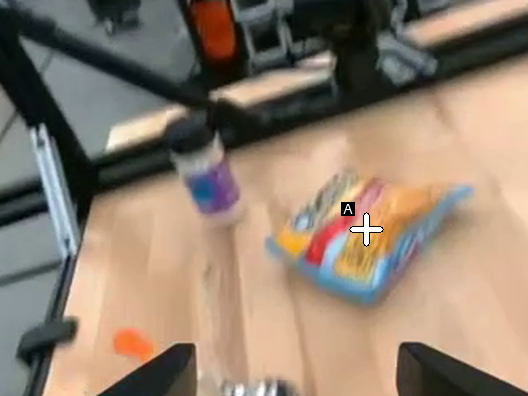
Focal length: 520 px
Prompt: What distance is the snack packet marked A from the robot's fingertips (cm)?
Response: 30.4

